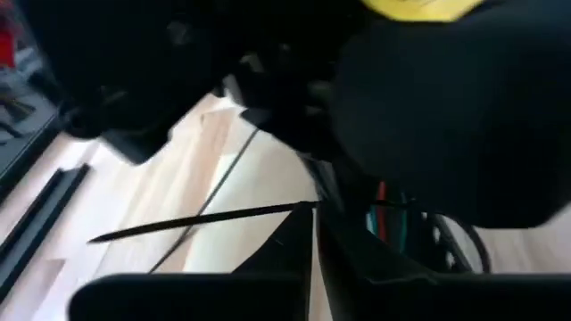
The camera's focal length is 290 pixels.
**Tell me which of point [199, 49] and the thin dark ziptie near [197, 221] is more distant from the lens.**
thin dark ziptie near [197, 221]

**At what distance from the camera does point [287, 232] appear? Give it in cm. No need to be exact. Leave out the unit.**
8

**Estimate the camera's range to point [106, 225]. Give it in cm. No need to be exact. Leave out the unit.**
28

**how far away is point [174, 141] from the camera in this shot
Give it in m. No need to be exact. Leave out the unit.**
0.33

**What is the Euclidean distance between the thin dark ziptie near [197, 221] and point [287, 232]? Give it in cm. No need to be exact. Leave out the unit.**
19

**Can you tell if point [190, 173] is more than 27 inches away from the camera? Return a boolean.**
false

